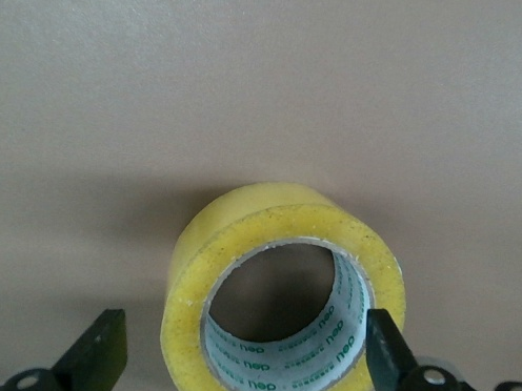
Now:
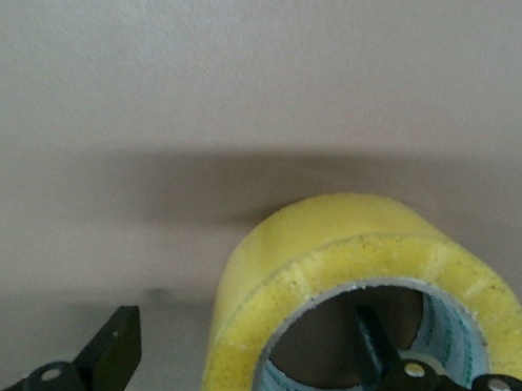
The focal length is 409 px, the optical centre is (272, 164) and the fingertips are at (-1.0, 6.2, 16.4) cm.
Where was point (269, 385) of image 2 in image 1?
[217, 339]
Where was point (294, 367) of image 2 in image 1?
[236, 323]
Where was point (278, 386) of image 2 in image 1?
[225, 342]
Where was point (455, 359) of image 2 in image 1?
[355, 298]
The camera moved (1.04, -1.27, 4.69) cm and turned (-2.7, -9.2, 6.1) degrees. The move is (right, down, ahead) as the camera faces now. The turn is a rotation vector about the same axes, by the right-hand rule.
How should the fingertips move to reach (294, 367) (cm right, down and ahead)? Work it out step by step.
Same point in image 1: (236, 323)
Lens distortion: small
With the camera's turn undone = (236, 323) rotated by (2.7, 9.2, -6.1) degrees = (318, 301)
Shift in y = 301 - 367 = -66 px
Pixels from centre = 301 - 164 = 137 px
Depth = (focal length × move down - pixels from centre × move ahead) / shift = (409 × (-1.27) - 137 × 4.69) / (-66) = (-519.43 - 642.53) / (-66) = -1161.96 / (-66) = 17.6 cm
Right of the camera = (x - centre x) × depth / focal length = (294 - 272) × 17.6 / 409 = 0.9 cm
Down from the camera = (y - centre y) × depth / focal length = (367 - 164) × 17.6 / 409 = 8.7 cm
Offset = (right, down, depth) - fingertips = (0.9, 8.7, 17.6) - (-1.0, 6.2, 16.4) = (1.9, 2.5, 1.2) cm
Between the fingers? no
